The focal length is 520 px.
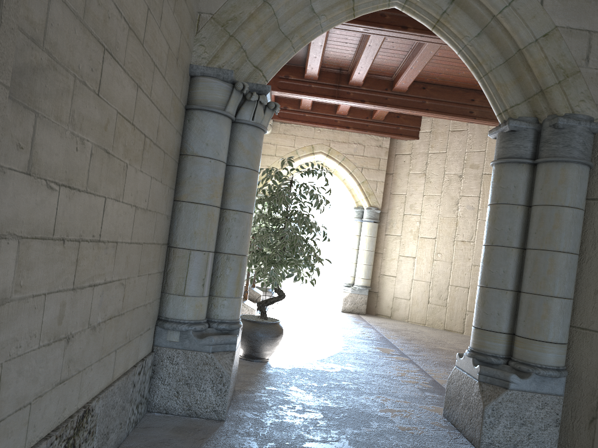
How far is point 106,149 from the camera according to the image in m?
1.57

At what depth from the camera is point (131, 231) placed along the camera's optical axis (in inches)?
76.2

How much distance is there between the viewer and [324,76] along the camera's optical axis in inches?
268

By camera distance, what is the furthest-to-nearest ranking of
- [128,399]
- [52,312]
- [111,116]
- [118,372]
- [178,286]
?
1. [178,286]
2. [128,399]
3. [118,372]
4. [111,116]
5. [52,312]

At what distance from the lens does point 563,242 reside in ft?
8.62

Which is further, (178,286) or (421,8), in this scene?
(421,8)

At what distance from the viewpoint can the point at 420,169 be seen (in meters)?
8.29

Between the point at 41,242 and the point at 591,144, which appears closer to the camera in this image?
the point at 41,242

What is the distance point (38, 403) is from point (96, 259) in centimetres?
46

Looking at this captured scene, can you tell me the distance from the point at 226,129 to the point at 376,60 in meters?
4.27

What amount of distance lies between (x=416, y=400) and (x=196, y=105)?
233 centimetres

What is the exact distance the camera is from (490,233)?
287cm

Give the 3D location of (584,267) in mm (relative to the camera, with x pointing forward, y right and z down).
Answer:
(2728, 1504, 102)

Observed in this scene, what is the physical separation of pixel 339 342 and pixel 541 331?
2954mm

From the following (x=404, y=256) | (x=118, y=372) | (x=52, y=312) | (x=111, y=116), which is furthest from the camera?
(x=404, y=256)

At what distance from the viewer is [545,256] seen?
2.65 m

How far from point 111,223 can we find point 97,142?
311 mm

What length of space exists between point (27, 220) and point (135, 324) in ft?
3.66

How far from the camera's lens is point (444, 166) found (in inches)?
315

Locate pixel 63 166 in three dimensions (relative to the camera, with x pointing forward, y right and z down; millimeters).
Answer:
(1289, -586, -203)

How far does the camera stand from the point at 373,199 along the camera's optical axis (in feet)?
27.8

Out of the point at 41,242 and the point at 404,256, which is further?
the point at 404,256

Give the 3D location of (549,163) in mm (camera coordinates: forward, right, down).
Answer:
(2684, 1298, -439)
